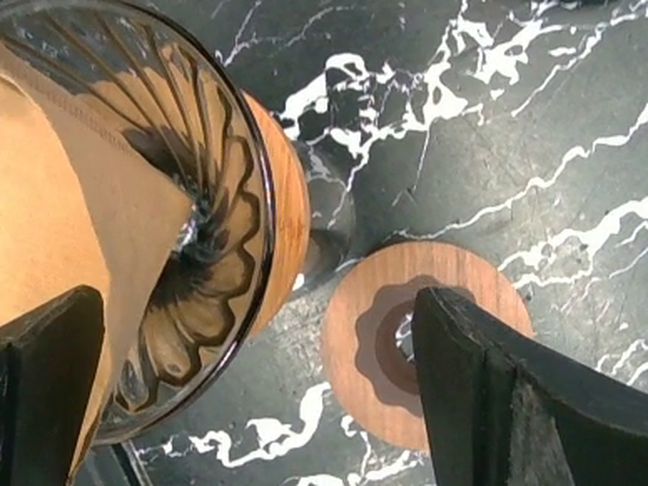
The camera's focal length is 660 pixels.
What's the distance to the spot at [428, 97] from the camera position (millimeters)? Approx. 336 millimeters
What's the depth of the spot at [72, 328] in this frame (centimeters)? Approx. 12 centimeters
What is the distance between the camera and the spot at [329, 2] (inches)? Approx. 13 inches
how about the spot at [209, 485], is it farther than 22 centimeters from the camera Yes
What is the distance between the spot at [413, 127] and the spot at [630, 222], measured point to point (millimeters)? Approx. 114 millimeters
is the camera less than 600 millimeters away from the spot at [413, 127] Yes
